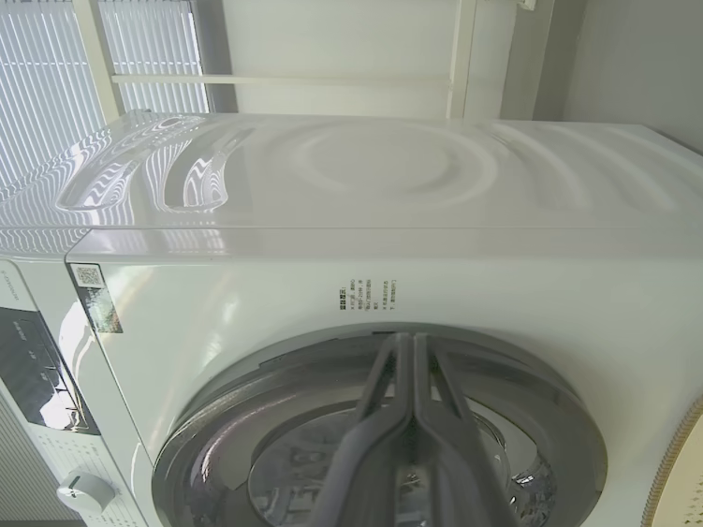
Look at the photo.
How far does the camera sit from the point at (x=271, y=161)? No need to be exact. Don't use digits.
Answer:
Fifty-six centimetres.
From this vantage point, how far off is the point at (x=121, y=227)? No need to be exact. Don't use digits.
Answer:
Forty-one centimetres.
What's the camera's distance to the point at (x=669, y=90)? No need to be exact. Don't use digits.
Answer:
Seventy centimetres.
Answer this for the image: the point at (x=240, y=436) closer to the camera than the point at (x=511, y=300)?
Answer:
Nope.
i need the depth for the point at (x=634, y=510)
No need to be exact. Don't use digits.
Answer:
Fifty-five centimetres.
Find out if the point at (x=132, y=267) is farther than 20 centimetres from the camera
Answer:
Yep.
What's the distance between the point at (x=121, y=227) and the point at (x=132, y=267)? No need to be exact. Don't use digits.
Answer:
Six centimetres.
